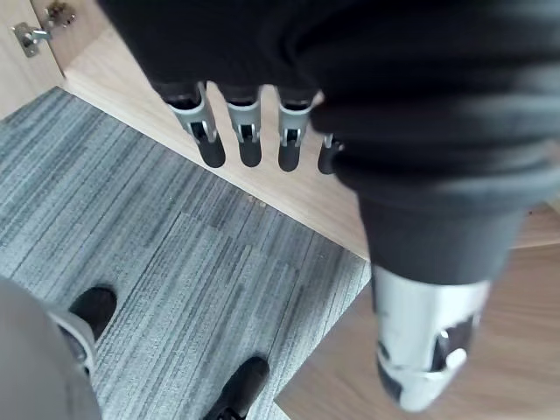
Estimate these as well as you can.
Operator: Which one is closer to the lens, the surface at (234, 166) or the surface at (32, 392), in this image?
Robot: Pretty sure it's the surface at (32, 392).
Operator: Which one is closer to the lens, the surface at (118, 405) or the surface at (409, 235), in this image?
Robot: Pretty sure it's the surface at (409, 235).
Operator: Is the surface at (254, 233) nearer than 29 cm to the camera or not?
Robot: Nope.
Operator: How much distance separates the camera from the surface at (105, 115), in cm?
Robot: It's about 54.2 cm away.
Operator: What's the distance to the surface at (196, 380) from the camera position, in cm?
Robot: Maybe 51.6 cm.
